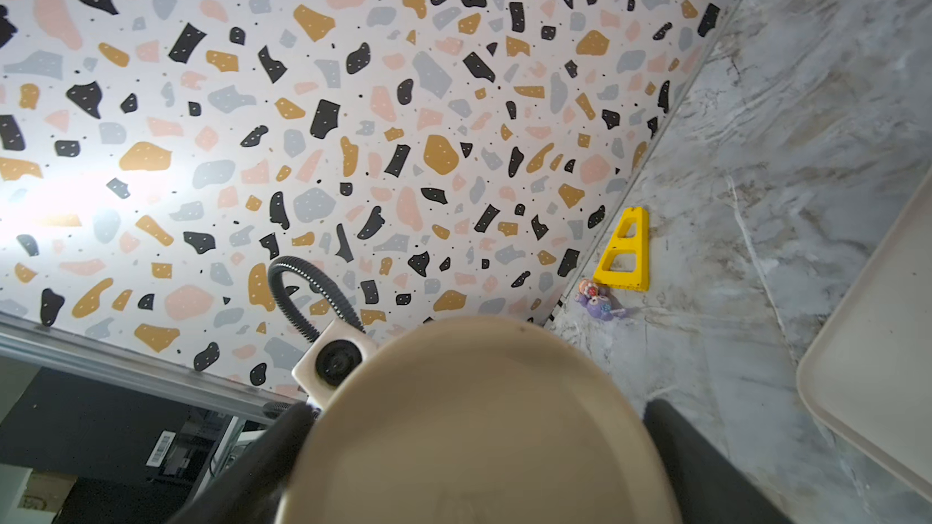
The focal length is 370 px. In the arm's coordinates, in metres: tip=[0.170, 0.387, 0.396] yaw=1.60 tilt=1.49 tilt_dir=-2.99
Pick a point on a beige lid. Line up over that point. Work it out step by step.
Beige lid: at (478, 438)
Going straight down, the gripper lands at: (482, 421)
Error right in the picture ~ 0.007 m
Error up in the picture ~ -0.008 m
Picture right, in the arm's axes = (cos(yaw), sin(yaw)) = (cos(1.60), sin(1.60)) = (-0.029, 1.000)
Picture up, in the arm's axes = (-sin(yaw), cos(yaw)) = (-1.000, -0.029)
Move = error right * picture right + error up * picture up = 0.007 * (-0.029, 1.000) + (-0.008) * (-1.000, -0.029) = (0.008, 0.007) m
Goal = tip + move = (0.170, 0.387) + (0.008, 0.007) = (0.178, 0.394) m
Length of the move = sqrt(0.008**2 + 0.007**2) = 0.011 m
Lined up already (within 0.02 m)? 0.011 < 0.02, so yes
